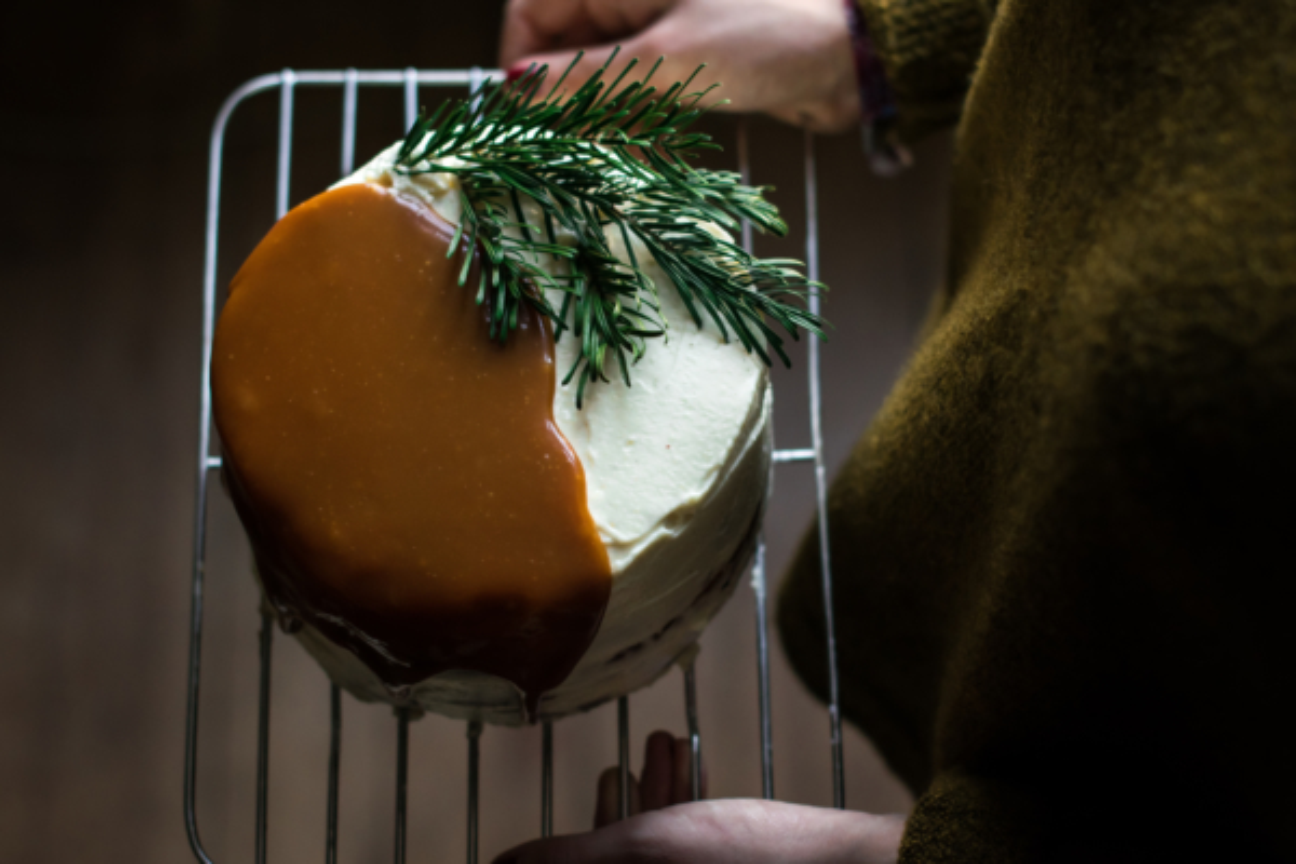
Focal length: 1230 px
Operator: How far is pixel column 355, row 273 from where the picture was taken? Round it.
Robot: about 37 centimetres
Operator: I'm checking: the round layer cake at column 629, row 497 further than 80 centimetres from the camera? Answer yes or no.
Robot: no
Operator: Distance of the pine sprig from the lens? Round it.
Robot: about 37 centimetres
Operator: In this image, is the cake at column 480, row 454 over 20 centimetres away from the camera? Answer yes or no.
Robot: yes
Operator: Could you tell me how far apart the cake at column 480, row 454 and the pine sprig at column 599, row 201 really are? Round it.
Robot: about 8 centimetres
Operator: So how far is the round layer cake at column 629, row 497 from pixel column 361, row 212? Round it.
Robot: about 12 centimetres
